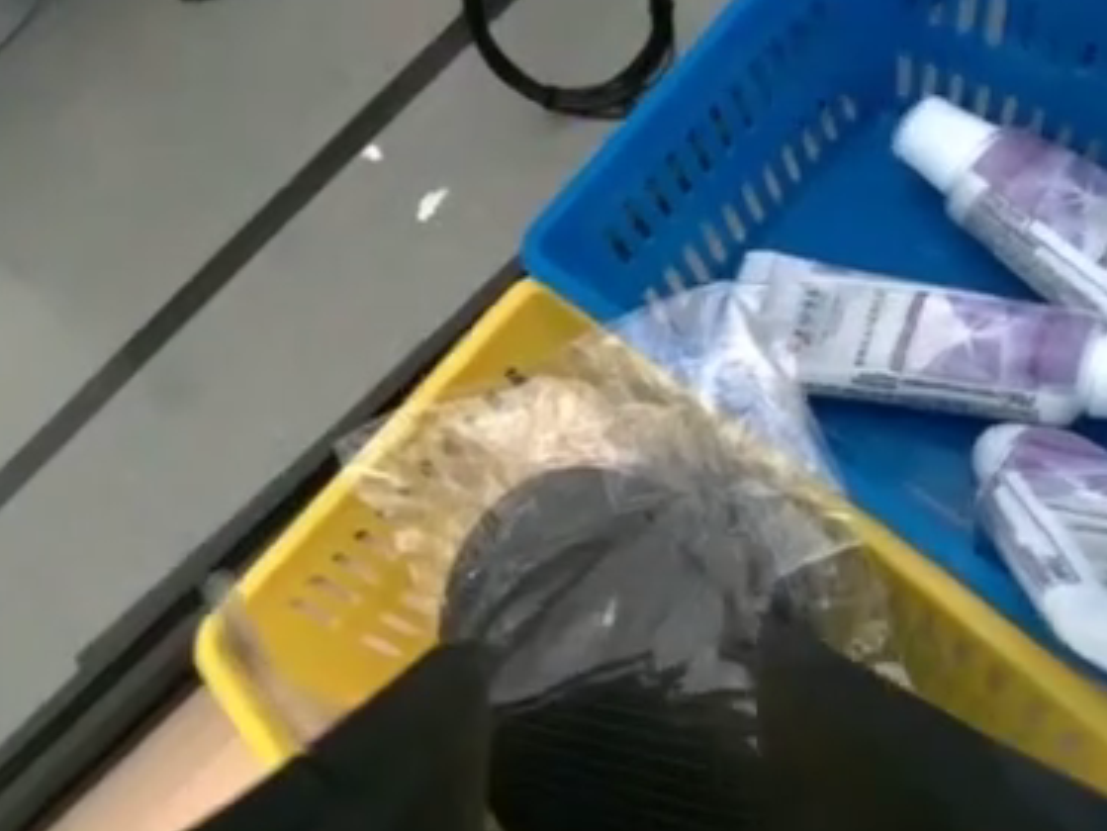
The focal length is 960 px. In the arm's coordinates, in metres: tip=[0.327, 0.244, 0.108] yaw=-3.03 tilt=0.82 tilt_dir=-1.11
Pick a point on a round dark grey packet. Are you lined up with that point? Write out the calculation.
Round dark grey packet: pixel (615, 639)
Where the gripper would land if lowered straight down: (646, 685)
Gap right in the image ≈ -0.003 m
Gap up in the image ≈ 0.006 m
Image right, in the arm's axes = (cos(yaw), sin(yaw)) = (cos(-3.03), sin(-3.03)) = (-0.994, -0.111)
Image up, in the arm's axes = (-sin(yaw), cos(yaw)) = (0.111, -0.994)
Move = gap right × image right + gap up × image up = -0.003 × (-0.994, -0.111) + 0.006 × (0.111, -0.994) = (0.004, -0.006) m
New position = tip + move = (0.327, 0.244) + (0.004, -0.006) = (0.331, 0.238) m
Length of the move = √(0.004² + (-0.006)²) = 0.007 m
Lined up (within 0.02 m)? 0.007 < 0.02, so yes
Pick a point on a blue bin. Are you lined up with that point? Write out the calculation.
Blue bin: pixel (989, 34)
Where the gripper would land if lowered straight down: (646, 685)
Gap right in the image ≈ 0.070 m
Gap up in the image ≈ 0.143 m
Image right, in the arm's axes = (cos(yaw), sin(yaw)) = (cos(-3.03), sin(-3.03)) = (-0.994, -0.111)
Image up, in the arm's axes = (-sin(yaw), cos(yaw)) = (0.111, -0.994)
Move = gap right × image right + gap up × image up = 0.070 × (-0.994, -0.111) + 0.143 × (0.111, -0.994) = (-0.054, -0.150) m
New position = tip + move = (0.327, 0.244) + (-0.054, -0.150) = (0.273, 0.094) m
Length of the move = √((-0.054)² + (-0.150)²) = 0.159 m
Lined up (within 0.02 m)? 0.159 ≥ 0.02, so no
